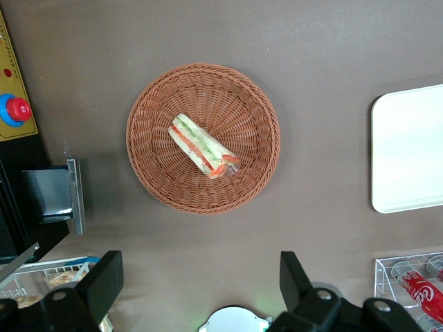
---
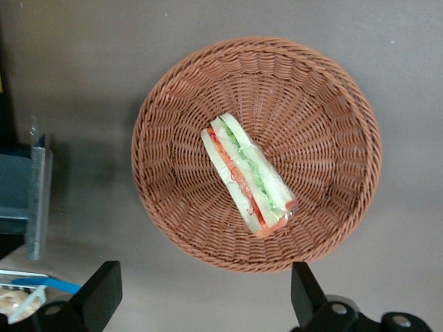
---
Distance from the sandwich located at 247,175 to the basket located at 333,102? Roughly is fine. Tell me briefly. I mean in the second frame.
They're about 13 centimeters apart.
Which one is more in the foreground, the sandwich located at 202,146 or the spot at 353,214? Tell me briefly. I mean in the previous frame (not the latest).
The sandwich located at 202,146 is closer.
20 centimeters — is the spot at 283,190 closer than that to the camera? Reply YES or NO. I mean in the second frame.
NO
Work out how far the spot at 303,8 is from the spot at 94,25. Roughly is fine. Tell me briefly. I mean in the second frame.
Roughly 25 centimeters in a straight line.
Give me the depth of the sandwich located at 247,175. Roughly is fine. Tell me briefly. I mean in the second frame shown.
31 centimeters.
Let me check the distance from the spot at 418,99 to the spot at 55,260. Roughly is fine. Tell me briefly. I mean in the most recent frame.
About 59 centimeters apart.
